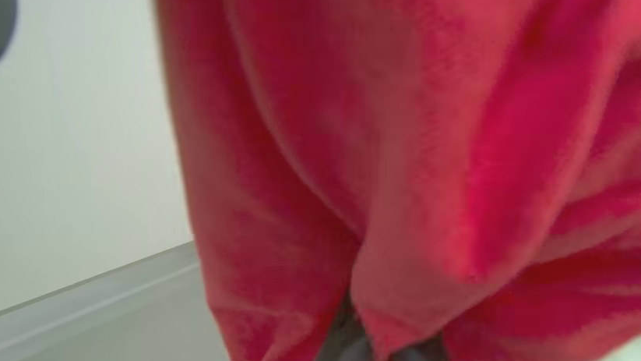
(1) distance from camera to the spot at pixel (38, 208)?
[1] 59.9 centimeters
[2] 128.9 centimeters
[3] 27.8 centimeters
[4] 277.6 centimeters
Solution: 1
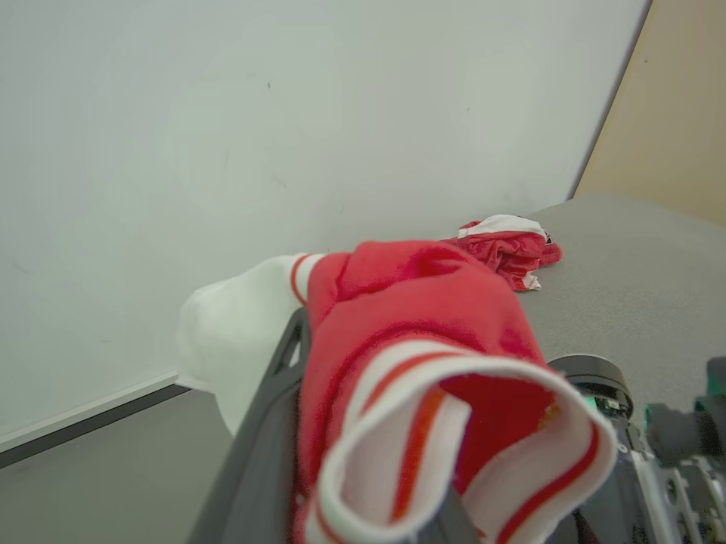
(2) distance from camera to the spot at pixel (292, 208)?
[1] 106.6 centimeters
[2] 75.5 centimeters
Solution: 2
